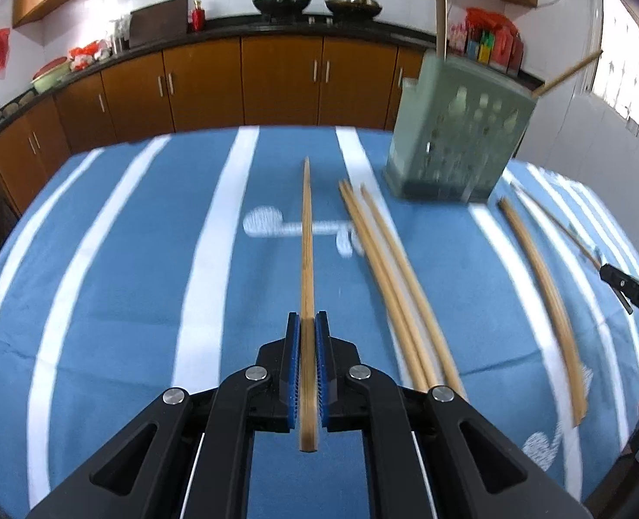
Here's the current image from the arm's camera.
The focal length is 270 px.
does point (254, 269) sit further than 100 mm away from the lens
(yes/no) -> yes
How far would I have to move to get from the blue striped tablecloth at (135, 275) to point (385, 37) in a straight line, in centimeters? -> ~140.0 cm
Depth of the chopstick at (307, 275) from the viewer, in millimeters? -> ~145 mm
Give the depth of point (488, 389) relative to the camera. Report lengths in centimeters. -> ~13.5 cm
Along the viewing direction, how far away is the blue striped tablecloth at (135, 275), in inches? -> ~6.5 in
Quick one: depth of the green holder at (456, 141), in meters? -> ~0.201 m
